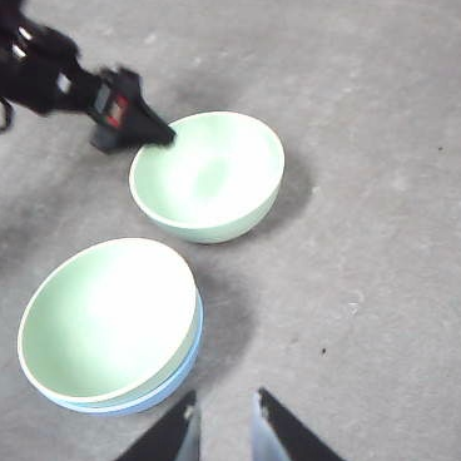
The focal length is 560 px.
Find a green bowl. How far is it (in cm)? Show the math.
Position in the image: (208, 187)
Edge pixels: (154, 222), (269, 129)
Apparent size = sqrt((269 - 154)**2 + (222 - 129)**2) = 148 px
Real size ~ 13.4 cm
Depth = focal length * real size / apparent size = 560 * 13.4 / 148 = 50.7 cm
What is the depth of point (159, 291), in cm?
46.6
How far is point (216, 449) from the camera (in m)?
0.41
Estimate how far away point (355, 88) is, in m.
0.60
